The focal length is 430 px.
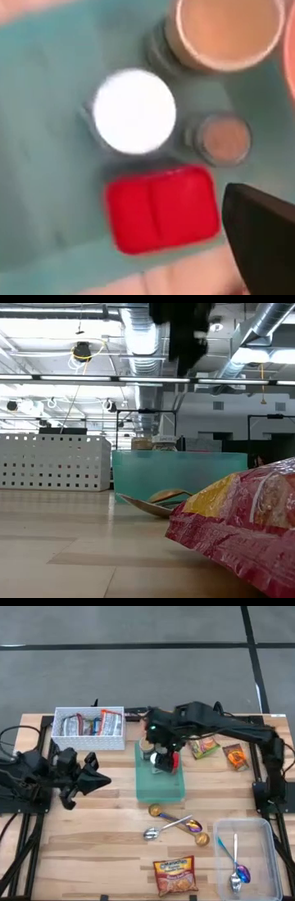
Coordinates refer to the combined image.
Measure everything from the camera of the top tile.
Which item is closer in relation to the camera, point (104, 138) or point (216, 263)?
point (104, 138)

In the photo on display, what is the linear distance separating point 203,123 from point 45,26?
14.4 cm

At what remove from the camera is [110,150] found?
0.251 m

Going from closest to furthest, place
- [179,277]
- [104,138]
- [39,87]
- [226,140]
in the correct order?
[104,138], [226,140], [39,87], [179,277]

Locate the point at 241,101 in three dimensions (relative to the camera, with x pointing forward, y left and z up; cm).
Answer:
(36.4, -7.3, 3.7)

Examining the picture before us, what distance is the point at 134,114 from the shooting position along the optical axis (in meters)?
0.237

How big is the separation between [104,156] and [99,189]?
2.7 cm

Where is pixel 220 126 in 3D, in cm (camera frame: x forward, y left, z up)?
(30.4, -4.7, 1.5)

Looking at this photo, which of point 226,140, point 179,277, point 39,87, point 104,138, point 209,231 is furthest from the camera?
point 179,277

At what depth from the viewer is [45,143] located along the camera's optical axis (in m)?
0.336

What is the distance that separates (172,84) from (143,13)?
2.41 inches

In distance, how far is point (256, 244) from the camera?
101mm

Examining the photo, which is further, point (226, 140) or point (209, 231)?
point (226, 140)

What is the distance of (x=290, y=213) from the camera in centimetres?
9.5

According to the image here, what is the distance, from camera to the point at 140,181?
0.268m

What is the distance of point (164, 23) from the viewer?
25.8 centimetres

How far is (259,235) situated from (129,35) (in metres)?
0.269

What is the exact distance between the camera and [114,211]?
0.267m

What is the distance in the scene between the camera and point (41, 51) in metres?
0.330

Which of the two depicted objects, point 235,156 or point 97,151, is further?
point 97,151

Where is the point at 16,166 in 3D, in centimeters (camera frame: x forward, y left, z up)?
(33.2, 10.5, -1.6)

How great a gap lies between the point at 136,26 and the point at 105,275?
0.202 metres

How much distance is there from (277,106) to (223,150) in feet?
0.295
